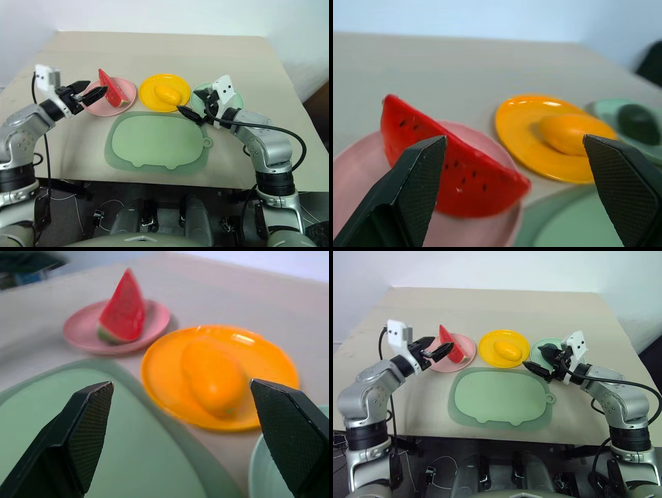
At what distance from the camera does the pale mint plate at <602, 107> appear? [cm] Digits only.
41.7
At what distance from the camera does the surface at <393, 156> appear? [cm] Digits only.
19.9
At what distance from the camera does the surface at <648, 218> appear? [cm] Digits only.
6.0
At what distance from the camera does the surface at <510, 201> appear? [cm] Digits only.
16.9
At what distance from the camera does the surface at <374, 156> appear? [cm] Digits only.
22.8
At what distance from the camera does the surface at <470, 178> appear? [cm] Digits only.
16.4
